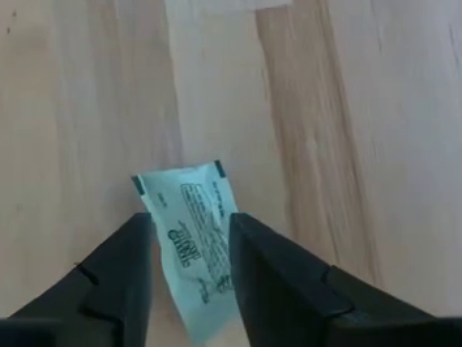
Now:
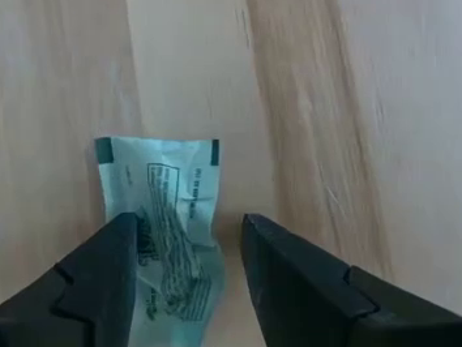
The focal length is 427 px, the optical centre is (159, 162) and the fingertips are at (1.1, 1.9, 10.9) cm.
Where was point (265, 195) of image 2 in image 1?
[278, 213]
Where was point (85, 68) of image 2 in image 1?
[140, 113]
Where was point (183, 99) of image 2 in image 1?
[215, 138]
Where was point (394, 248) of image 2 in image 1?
[382, 259]
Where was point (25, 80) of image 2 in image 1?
[93, 122]
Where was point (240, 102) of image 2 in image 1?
[259, 141]
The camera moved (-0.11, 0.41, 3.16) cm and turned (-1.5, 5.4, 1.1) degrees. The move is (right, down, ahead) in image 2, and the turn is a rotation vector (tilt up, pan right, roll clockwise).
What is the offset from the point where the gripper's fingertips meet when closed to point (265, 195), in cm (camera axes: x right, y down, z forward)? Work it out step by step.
In image 1: (278, 213)
Lens distortion: small
Without the rotation = (278, 213) rotated by (1.5, -5.4, -1.1) degrees = (236, 199)
Parallax in x = 236 - 265 = -29 px
Pixels from centre = 236 - 159 = 77 px
Depth = (focal length * move right - pixels from centre * move ahead) / parallax = (427 * (-0.11) - 77 * 3.16) / (-29) = (-46.97 - 243.32) / (-29) = -290.29 / (-29) = 10.0 cm
Right of the camera = (x - centre x) * depth / focal length = (265 - 159) * 10.0 / 427 = 2.5 cm
Down from the camera = (y - centre y) * depth / focal length = (195 - 162) * 10.0 / 427 = 0.8 cm
From the fingertips = (right, down, depth) - fingertips = (2.5, 0.8, 10.0) - (1.1, 1.9, 10.9) = (1.4, -1.1, -0.9) cm
Between the fingers? maybe
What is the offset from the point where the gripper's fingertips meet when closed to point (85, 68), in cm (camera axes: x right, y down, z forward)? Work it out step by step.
In image 1: (140, 113)
Lens distortion: small
Without the rotation = (140, 113) rotated by (1.5, -5.4, -1.1) degrees = (98, 102)
Parallax in y = 102 - 68 = 34 px
Pixels from centre = 102 - 162 = -60 px
Depth = (focal length * move down - pixels from centre * move ahead) / parallax = (427 * 0.41 - (-60) * 3.16) / 34 = (175.07 - (-189.6)) / 34 = 364.67 / 34 = 10.7 cm
Right of the camera = (x - centre x) * depth / focal length = (85 - 159) * 10.7 / 427 = -1.9 cm
Down from the camera = (y - centre y) * depth / focal length = (68 - 162) * 10.7 / 427 = -2.4 cm
From the fingertips = (right, down, depth) - fingertips = (-1.9, -2.4, 10.7) - (1.1, 1.9, 10.9) = (-3.0, -4.3, -0.2) cm
Between the fingers? no
